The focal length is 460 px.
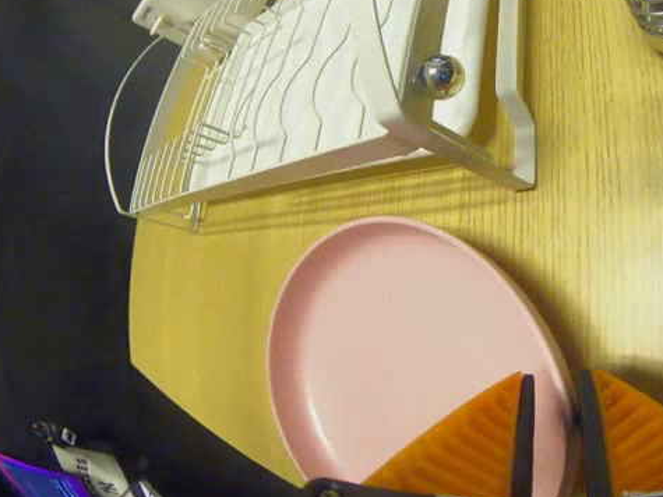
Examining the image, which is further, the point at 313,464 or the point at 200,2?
the point at 200,2

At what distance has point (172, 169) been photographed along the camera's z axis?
20.49 inches

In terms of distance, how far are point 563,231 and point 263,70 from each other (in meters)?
0.349

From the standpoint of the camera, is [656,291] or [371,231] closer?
[656,291]

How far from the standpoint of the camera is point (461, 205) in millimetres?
207

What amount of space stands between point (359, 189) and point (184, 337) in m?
0.301

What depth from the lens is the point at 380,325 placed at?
0.229m

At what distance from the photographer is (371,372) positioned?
23.4cm

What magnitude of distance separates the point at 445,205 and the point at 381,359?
0.095 m

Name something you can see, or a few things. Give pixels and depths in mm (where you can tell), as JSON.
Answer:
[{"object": "white wire dish rack", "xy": [330, 41]}, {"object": "round pink plate", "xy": [392, 348], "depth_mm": 223}]

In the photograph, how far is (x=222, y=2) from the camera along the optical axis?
1.484 feet

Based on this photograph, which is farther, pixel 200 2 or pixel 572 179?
pixel 200 2

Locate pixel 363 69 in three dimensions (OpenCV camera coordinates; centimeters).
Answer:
(0.6, -6.1, 13.1)

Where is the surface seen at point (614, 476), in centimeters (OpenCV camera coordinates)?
(5.2, 5.9, 7.3)

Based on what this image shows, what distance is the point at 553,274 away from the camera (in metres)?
0.164

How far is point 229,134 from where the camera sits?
0.419 m

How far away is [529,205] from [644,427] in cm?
12.0

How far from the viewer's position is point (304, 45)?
0.360 meters
